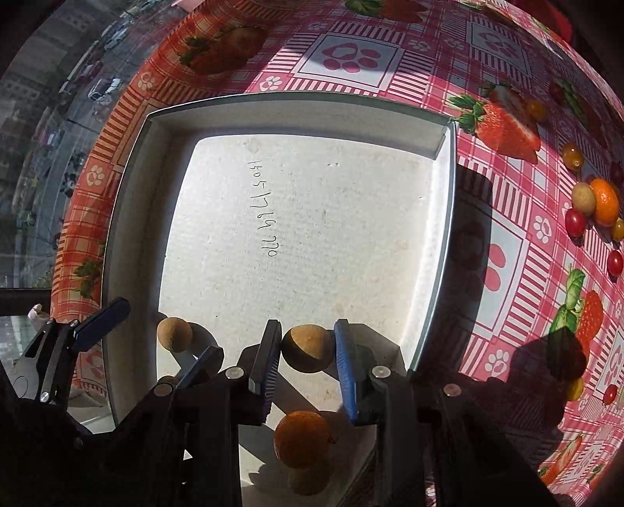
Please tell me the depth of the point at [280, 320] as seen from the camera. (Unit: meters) 0.13 m.
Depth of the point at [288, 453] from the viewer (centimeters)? 9 cm.
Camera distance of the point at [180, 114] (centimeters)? 13 cm.
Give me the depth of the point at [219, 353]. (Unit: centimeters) 13 cm.
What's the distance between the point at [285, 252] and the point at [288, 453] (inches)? 4 in.
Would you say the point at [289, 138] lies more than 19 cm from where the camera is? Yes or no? No.
